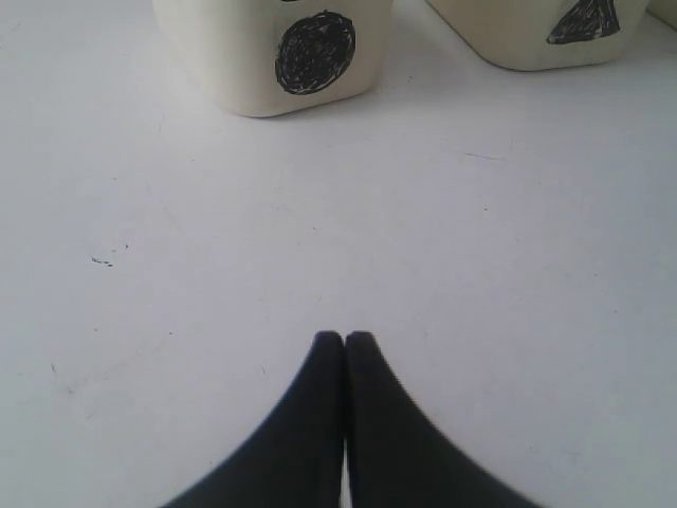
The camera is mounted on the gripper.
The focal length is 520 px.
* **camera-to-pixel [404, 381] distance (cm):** 25
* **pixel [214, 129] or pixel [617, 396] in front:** pixel [617, 396]
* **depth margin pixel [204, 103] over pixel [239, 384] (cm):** 18
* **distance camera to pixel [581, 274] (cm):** 31
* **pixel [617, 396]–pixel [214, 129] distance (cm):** 32
